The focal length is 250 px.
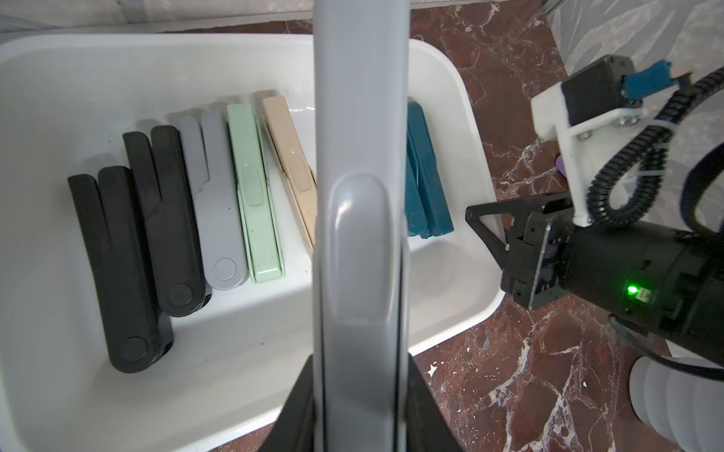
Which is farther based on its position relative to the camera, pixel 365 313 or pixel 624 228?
pixel 624 228

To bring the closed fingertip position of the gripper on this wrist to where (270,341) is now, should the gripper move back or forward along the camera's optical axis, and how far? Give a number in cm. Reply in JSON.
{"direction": "forward", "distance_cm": 12.4}

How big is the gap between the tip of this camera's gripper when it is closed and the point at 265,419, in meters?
0.128

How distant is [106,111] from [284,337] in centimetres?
21.9

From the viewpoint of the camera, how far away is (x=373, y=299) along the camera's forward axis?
0.222 ft

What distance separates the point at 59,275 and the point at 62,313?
0.026 metres

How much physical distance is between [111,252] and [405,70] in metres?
0.234

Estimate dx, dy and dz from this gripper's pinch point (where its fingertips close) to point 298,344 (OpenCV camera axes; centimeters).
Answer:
(-5.3, 4.6, 12.2)

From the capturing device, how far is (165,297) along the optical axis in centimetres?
18.9

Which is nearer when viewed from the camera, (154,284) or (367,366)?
(367,366)

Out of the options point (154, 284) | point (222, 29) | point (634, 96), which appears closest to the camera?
point (634, 96)

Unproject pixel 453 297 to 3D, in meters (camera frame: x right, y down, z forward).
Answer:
(0.093, 0.068, 0.252)

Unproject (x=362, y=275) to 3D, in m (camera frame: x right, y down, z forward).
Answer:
(0.001, 0.013, 0.067)

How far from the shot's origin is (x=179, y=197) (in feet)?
0.651

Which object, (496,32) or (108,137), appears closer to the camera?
(108,137)

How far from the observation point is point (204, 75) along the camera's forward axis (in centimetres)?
20.0

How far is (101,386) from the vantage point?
174 millimetres

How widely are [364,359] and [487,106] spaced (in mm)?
385

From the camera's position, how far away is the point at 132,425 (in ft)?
0.556

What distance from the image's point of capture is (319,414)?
0.072 meters

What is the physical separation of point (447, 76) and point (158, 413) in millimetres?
357

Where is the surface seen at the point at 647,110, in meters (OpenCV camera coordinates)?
(0.176, -0.065, 0.155)

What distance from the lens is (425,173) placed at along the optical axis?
0.267 metres

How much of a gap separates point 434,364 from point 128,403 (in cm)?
26.7

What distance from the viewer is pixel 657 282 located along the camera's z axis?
0.133 m

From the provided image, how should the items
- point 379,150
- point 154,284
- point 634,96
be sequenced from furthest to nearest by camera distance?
1. point 154,284
2. point 634,96
3. point 379,150

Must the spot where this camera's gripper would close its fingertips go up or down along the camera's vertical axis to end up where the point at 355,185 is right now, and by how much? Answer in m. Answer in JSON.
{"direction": "up", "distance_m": 0.060}
